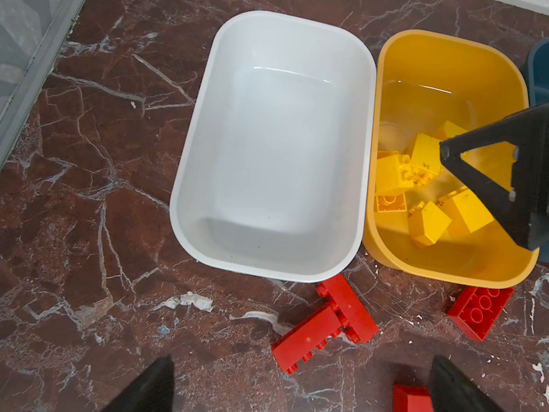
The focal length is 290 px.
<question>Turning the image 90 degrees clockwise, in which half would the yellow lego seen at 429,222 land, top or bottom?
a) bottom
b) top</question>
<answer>a</answer>
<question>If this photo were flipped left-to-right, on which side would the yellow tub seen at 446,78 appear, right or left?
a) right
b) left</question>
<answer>b</answer>
